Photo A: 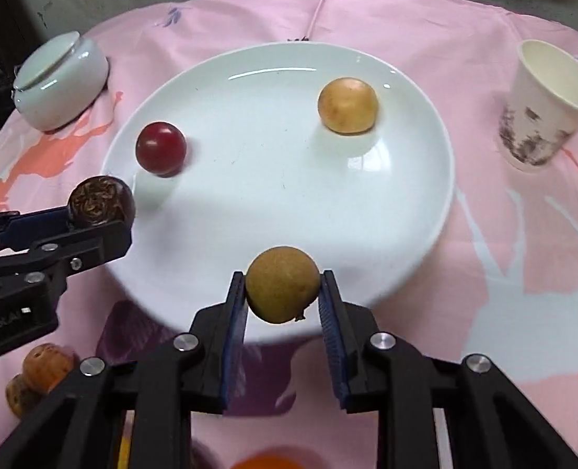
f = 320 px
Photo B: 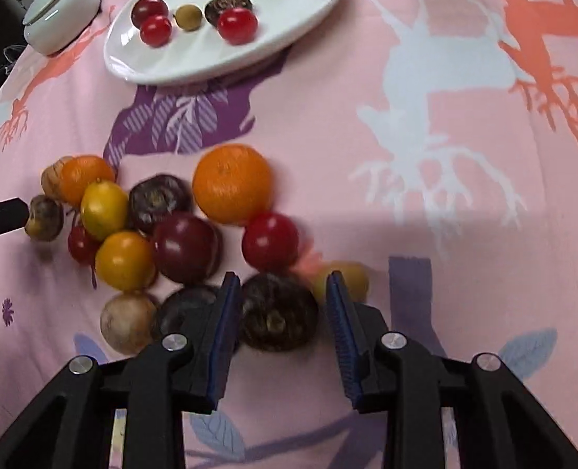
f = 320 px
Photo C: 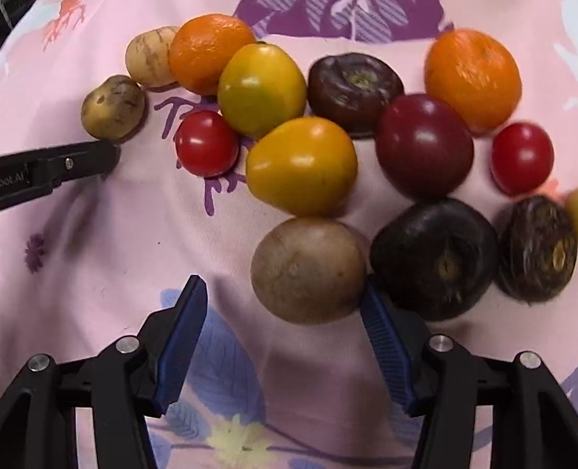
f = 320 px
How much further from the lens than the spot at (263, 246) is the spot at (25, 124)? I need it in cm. The spot at (25, 124) sits 8.7 centimetres further back.
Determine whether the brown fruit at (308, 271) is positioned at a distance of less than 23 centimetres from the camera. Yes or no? Yes.
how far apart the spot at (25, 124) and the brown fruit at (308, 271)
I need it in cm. Best guess: 27.8 centimetres.
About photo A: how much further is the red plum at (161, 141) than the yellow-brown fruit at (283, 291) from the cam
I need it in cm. It's 10.4 centimetres farther away.
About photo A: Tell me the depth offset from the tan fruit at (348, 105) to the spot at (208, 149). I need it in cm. Approximately 3.5 centimetres.
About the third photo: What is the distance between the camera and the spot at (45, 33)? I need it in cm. Depth: 23.4 centimetres.
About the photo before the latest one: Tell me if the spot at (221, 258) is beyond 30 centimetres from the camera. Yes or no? No.
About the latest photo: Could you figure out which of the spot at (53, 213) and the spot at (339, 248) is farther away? Probably the spot at (53, 213).
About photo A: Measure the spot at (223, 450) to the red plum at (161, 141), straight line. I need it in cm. That's roughly 21.0 centimetres.
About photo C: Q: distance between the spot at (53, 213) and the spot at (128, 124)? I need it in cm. About 8.3 centimetres apart.
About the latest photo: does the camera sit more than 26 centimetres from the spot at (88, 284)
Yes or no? No.
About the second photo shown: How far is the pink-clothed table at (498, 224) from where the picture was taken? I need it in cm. The camera is 15.4 centimetres from the pink-clothed table at (498, 224).
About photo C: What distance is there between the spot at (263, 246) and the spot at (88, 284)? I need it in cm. I'd say 11.3 centimetres.
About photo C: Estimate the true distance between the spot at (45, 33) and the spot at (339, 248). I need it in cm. Just about 39.8 centimetres.
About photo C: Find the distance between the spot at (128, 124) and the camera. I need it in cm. Estimated at 15.4 centimetres.
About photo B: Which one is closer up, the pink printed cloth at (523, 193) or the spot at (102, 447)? The spot at (102, 447) is nearer.
